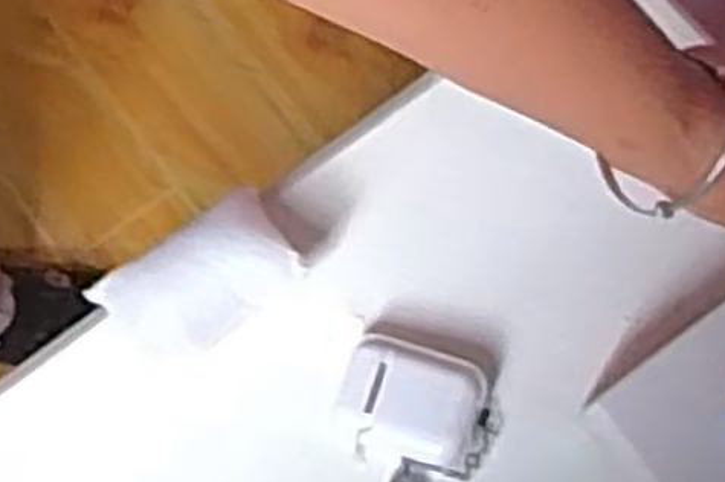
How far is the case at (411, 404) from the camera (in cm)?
50.4
